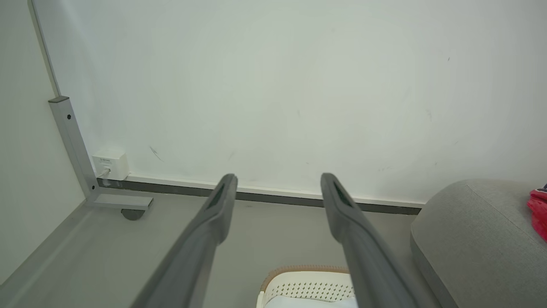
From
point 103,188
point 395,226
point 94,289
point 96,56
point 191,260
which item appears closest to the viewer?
point 191,260

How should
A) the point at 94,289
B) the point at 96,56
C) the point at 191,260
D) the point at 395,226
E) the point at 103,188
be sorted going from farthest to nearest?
1. the point at 395,226
2. the point at 103,188
3. the point at 96,56
4. the point at 94,289
5. the point at 191,260

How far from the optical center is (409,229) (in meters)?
0.82

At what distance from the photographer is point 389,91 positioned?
63.2 cm

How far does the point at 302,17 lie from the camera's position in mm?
529

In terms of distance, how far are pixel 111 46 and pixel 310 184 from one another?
2.485 ft

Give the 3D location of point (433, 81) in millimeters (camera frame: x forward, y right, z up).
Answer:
(617, 487, 252)

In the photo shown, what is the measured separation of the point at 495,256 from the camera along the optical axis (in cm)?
40.8

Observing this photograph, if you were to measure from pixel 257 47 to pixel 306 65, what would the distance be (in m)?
0.14

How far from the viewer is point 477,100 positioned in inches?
25.52

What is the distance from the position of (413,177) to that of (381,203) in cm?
15.9

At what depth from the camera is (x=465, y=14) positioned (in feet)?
1.72

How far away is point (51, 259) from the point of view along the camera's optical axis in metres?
0.52

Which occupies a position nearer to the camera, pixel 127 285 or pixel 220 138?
pixel 127 285

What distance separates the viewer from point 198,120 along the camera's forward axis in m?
0.66

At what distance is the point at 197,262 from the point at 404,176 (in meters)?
0.91

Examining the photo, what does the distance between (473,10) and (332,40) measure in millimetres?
388

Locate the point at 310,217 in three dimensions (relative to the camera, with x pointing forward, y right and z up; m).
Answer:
(0.810, 0.140, -0.211)

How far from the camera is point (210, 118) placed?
66.1 centimetres

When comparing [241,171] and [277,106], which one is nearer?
[277,106]

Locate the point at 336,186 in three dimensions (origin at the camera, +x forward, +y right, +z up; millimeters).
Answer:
(93, 28, -10)

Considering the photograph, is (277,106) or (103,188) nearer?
(277,106)

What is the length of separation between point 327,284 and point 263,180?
41.3 centimetres
